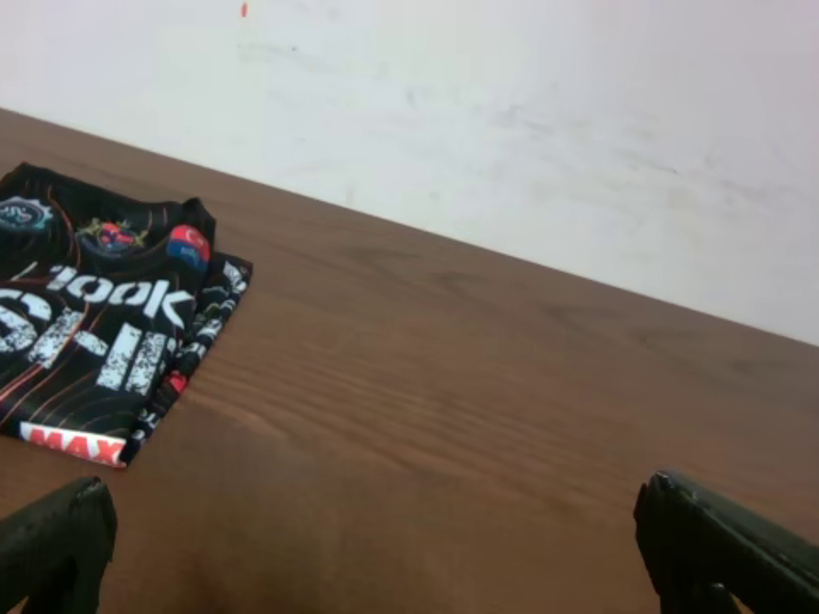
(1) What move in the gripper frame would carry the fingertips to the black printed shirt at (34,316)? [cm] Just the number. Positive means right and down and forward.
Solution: -18.7, 6.4, 19.6
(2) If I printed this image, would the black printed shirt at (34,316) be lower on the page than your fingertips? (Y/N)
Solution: N
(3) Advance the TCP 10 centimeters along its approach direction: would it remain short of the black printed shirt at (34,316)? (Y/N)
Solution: Y
